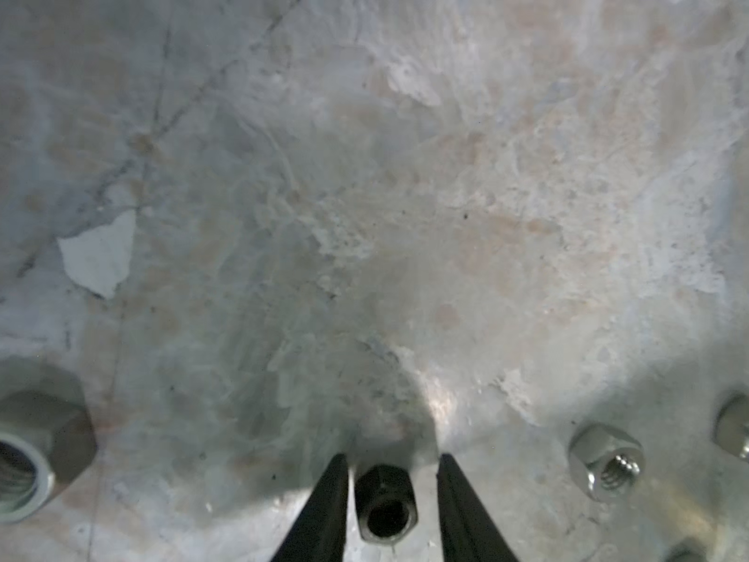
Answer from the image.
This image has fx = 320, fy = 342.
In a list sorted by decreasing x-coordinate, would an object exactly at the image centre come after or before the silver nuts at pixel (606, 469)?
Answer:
after
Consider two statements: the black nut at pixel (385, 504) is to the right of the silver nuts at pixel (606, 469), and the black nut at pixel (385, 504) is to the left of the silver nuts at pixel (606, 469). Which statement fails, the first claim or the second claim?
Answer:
the first claim
